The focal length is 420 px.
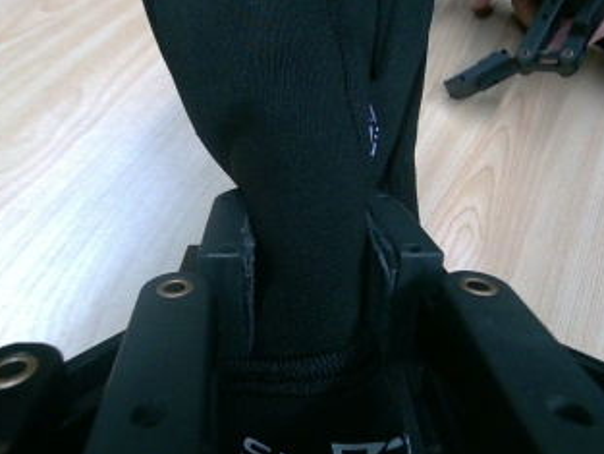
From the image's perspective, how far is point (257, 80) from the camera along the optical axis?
0.282ft

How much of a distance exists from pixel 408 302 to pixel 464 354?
19 mm

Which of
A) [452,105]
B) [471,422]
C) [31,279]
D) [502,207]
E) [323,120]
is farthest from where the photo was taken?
[452,105]

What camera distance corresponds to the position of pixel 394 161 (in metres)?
0.127

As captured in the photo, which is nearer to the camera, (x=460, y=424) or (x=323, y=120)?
(x=460, y=424)

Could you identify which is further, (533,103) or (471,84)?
(533,103)

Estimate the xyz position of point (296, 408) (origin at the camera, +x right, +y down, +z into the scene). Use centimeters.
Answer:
(-0.1, 3.9, 9.0)

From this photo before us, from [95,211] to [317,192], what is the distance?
16.6cm

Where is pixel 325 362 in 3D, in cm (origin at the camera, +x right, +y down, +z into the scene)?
(0.5, 2.9, 9.2)

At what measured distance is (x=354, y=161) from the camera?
9.2 cm

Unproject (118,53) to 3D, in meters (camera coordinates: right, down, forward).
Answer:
(-0.119, -0.113, 0.262)

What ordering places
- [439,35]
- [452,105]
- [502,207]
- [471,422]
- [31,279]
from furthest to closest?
[439,35]
[452,105]
[502,207]
[31,279]
[471,422]

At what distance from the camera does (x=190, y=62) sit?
0.303 ft

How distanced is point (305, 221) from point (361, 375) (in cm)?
3.5

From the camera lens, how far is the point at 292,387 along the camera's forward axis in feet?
0.296

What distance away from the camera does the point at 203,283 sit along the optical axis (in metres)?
0.076

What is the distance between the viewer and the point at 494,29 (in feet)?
1.202

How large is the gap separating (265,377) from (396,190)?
0.070 metres

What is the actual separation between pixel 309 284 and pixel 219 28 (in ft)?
0.190

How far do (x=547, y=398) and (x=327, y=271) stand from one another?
0.047 m

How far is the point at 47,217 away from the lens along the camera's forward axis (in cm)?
20.5

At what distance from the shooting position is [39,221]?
0.203m

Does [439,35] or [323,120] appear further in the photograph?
[439,35]
